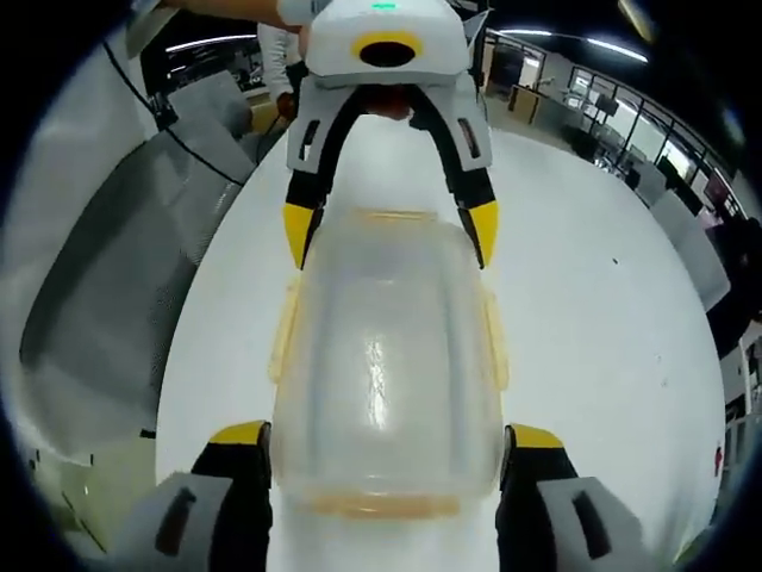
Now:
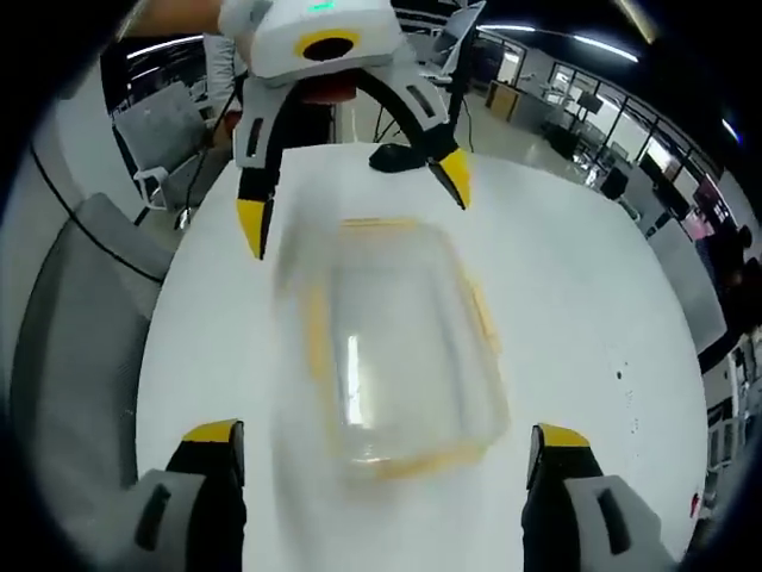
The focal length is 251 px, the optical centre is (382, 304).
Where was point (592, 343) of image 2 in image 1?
[587, 238]
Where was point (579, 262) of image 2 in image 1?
[573, 196]
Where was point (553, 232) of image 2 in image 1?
[550, 176]
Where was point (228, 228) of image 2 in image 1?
hidden
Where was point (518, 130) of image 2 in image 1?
[540, 133]
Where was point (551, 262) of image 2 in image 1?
[548, 189]
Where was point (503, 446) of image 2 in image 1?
[522, 269]
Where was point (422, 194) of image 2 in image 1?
hidden
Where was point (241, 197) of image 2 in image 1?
moved
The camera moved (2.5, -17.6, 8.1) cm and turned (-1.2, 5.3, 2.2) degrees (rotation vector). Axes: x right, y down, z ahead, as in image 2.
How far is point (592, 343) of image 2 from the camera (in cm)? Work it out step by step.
Same point in image 1: (587, 238)
Lens distortion: too large to triangulate
Depth by eye ≈ 23.9 cm
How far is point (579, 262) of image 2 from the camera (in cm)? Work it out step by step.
Same point in image 1: (573, 196)
Lens distortion: too large to triangulate
Depth by eye ≈ 31.4 cm
